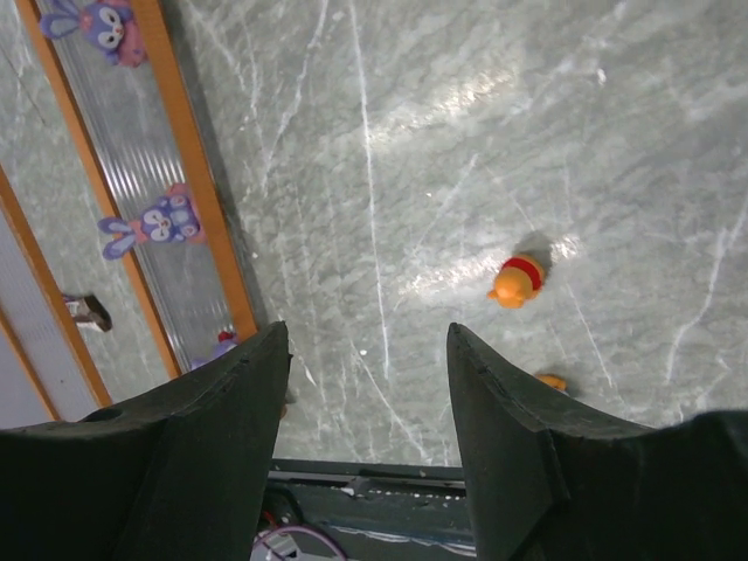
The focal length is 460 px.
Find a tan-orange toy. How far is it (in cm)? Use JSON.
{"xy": [518, 283], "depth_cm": 28.4}
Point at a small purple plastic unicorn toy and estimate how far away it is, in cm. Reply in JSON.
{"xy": [170, 221], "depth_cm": 43.6}
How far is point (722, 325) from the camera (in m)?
0.27
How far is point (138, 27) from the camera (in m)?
0.37
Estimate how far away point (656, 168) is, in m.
0.26
